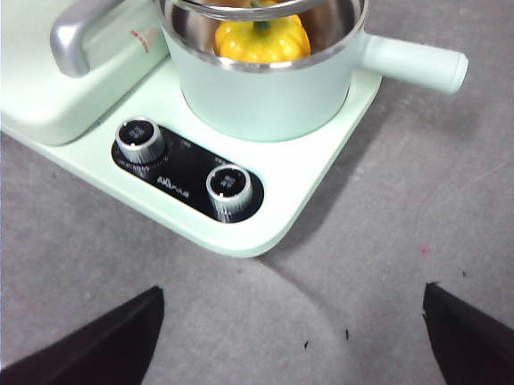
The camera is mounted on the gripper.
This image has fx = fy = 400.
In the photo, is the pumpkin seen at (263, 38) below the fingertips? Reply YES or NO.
NO
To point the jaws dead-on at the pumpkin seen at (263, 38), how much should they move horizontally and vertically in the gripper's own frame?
left by 2.4 cm, up by 7.7 cm
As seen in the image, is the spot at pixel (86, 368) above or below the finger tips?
below
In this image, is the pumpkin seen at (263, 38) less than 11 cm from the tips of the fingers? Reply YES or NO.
NO
